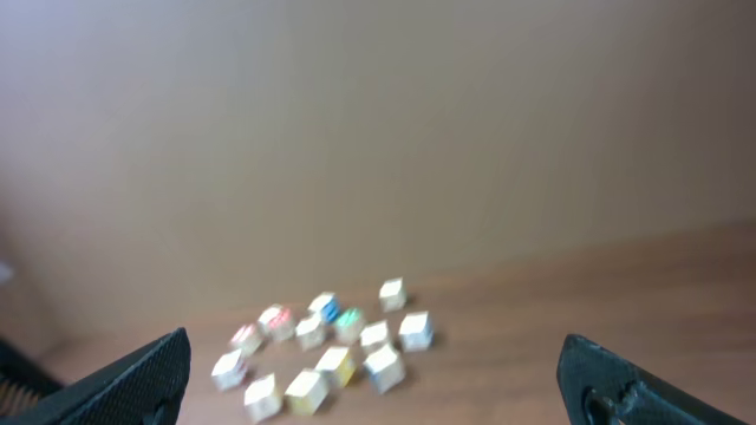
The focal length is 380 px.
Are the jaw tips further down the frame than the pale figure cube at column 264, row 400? No.
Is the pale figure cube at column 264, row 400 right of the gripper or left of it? Left for the pale figure cube at column 264, row 400.
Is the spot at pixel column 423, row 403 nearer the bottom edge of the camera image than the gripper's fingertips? Yes.
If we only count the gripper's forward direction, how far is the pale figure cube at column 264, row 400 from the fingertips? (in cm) Looks like 23.2 centimeters.
